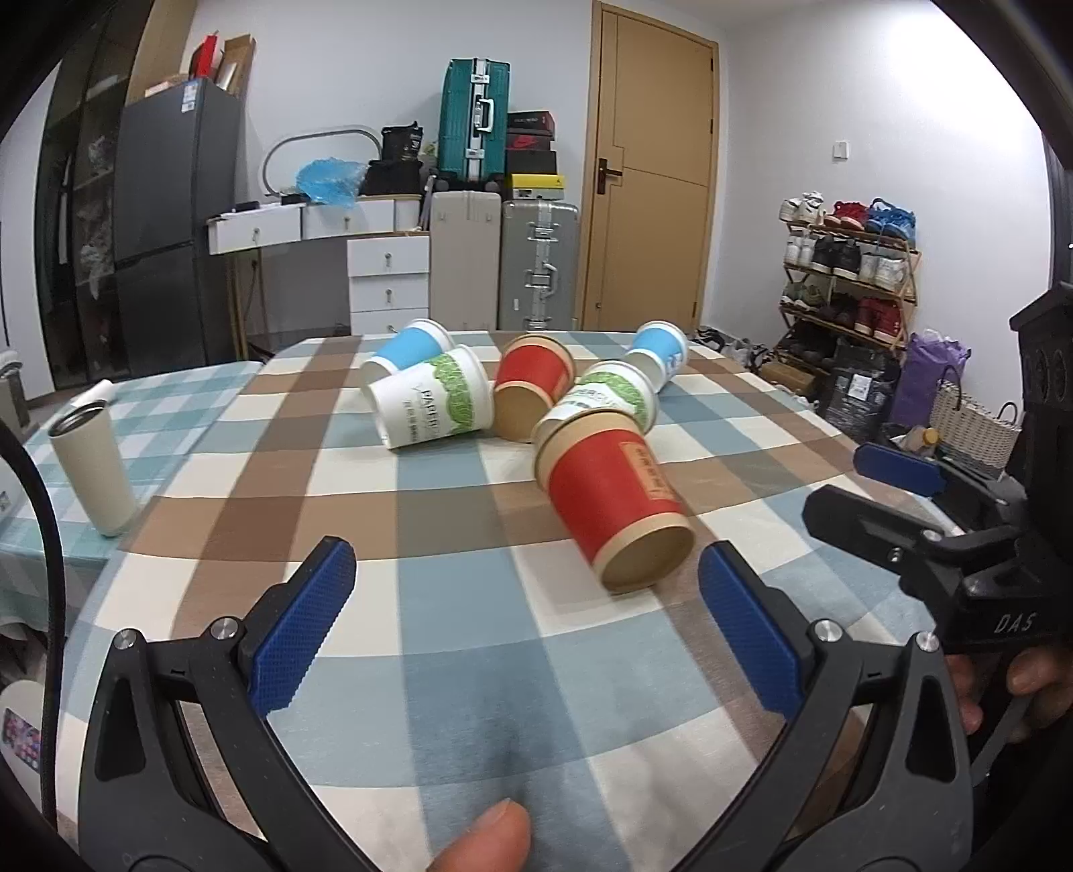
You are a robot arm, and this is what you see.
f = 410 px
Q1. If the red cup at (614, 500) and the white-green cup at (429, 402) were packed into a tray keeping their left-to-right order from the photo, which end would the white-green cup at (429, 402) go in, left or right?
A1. Left.

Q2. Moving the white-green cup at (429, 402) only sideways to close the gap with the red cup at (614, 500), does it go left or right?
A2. Right.

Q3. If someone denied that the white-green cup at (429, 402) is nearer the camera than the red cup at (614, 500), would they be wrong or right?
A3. Right.

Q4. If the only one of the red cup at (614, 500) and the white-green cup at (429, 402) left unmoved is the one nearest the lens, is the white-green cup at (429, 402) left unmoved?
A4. No.

